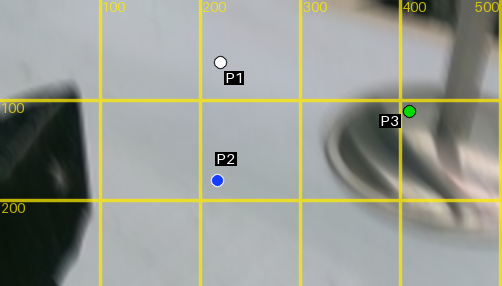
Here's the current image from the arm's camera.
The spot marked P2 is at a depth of 33.7 centimeters.
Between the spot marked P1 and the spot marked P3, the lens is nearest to the spot marked P3.
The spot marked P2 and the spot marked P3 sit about 13.7 centimeters from each other.
